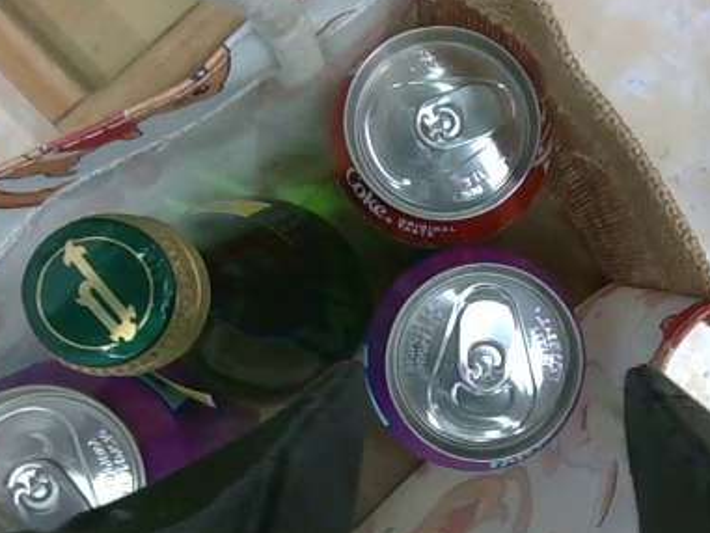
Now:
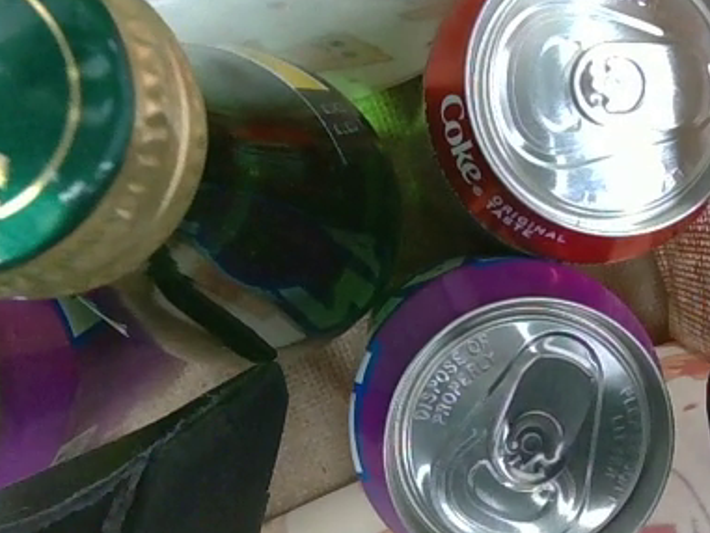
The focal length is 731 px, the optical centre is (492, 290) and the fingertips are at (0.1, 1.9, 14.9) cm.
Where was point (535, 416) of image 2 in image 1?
[481, 343]
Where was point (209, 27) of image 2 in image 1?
[188, 189]
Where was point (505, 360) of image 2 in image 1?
[448, 316]
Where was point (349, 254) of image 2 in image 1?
[327, 295]
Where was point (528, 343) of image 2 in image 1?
[458, 300]
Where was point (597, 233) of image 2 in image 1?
[473, 215]
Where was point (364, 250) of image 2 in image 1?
[335, 290]
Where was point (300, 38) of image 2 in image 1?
[249, 170]
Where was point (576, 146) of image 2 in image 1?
[437, 168]
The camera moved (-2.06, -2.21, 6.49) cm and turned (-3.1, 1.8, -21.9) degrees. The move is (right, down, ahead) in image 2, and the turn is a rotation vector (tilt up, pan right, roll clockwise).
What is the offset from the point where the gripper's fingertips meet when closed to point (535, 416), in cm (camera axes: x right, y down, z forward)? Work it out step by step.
Match in image 1: (481, 343)
Lens distortion: small
Corrected for the turn = (481, 343) rotated by (3.1, -1.8, 21.9) degrees = (447, 292)
Disparity in y = 292 - 416 = -124 px
Pixels from centre = 292 - 290 = 2 px
Depth = (focal length × move down - pixels from centre × move ahead) / disparity = (731 × (-2.21) - 2 × 6.49) / (-124) = (-1615.51 - 12.98) / (-124) = -1628.49 / (-124) = 13.1 cm
Right of the camera = (x - centre x) × depth / focal length = (535 - 492) × 13.1 / 731 = 0.8 cm
Down from the camera = (y - centre y) × depth / focal length = (416 - 290) × 13.1 / 731 = 2.3 cm
From the fingertips = (right, down, depth) - fingertips = (0.8, 2.3, 13.1) - (0.1, 1.9, 14.9) = (0.7, 0.4, -1.8) cm
Between the fingers? maybe
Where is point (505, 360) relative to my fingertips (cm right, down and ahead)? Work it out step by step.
Match in image 1: (448, 316)
Lens distortion: small
Corrected for the turn = (448, 316) rotated by (3.1, -1.8, 21.9) degrees = (426, 255)
Disparity in y = 255 - 360 = -105 px
Pixels from centre = 255 - 290 = -35 px
Depth = (focal length × move down - pixels from centre × move ahead) / disparity = (731 × (-2.21) - (-35) × 6.49) / (-105) = (-1615.51 - (-227.15)) / (-105) = -1388.36 / (-105) = 13.2 cm
Right of the camera = (x - centre x) × depth / focal length = (505 - 492) × 13.2 / 731 = 0.2 cm
Down from the camera = (y - centre y) × depth / focal length = (360 - 290) × 13.2 / 731 = 1.3 cm
From the fingertips = (right, down, depth) - fingertips = (0.2, 1.3, 13.2) - (0.1, 1.9, 14.9) = (0.1, -0.6, -1.7) cm
Between the fingers? maybe
